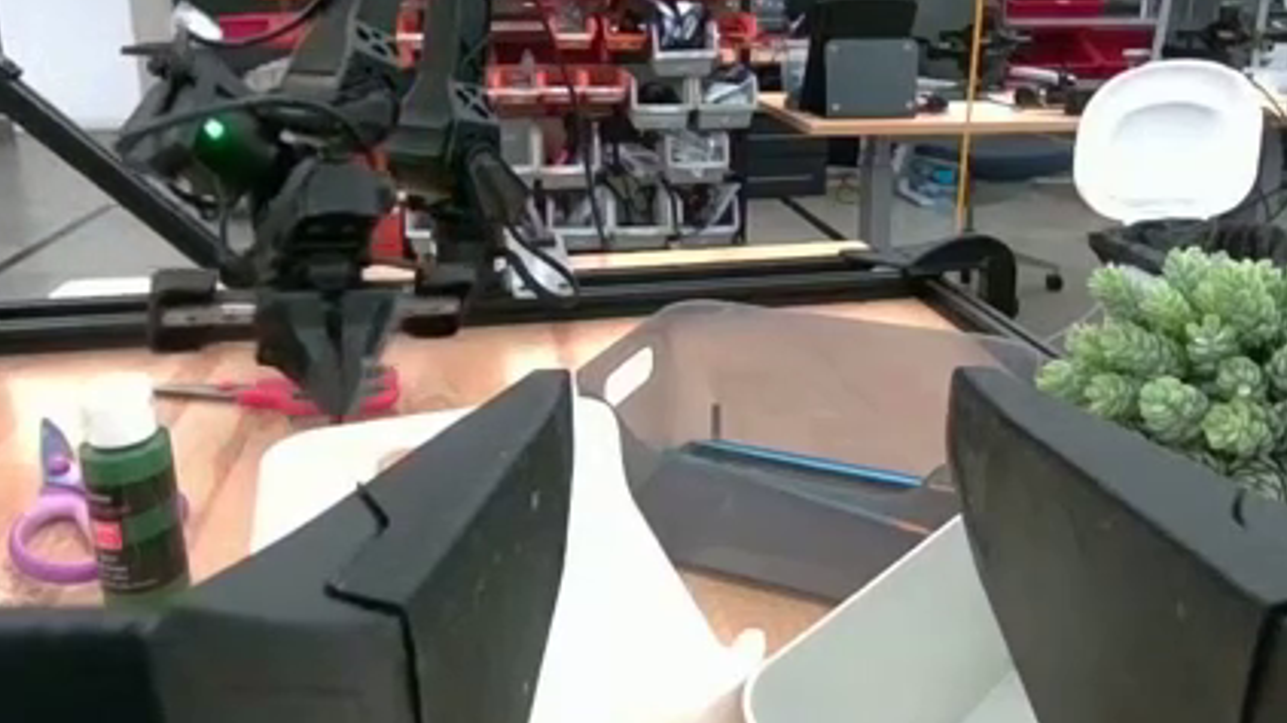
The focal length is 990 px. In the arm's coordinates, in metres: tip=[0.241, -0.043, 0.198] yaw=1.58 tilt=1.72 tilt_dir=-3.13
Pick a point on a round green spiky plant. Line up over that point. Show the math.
Round green spiky plant: at (1251, 358)
Going straight down, the gripper lands: below the picture
Offset right in the picture: about 0.212 m
Offset up in the picture: about 0.250 m
Picture right, in the arm's axes = (cos(yaw), sin(yaw)) = (cos(1.58), sin(1.58)) = (-0.009, 1.000)
Picture up, in the arm's axes = (-sin(yaw), cos(yaw)) = (-1.000, -0.009)
Move = offset right * picture right + offset up * picture up = 0.212 * (-0.009, 1.000) + 0.250 * (-1.000, -0.009) = (-0.252, 0.210) m
Target = tip + move = (0.241, -0.043) + (-0.252, 0.210) = (-0.011, 0.167) m
Length of the move = sqrt((-0.252)^2 + 0.210^2) = 0.328 m
Lined up before the move (within 0.02 m)? 0.328 >= 0.02, so no
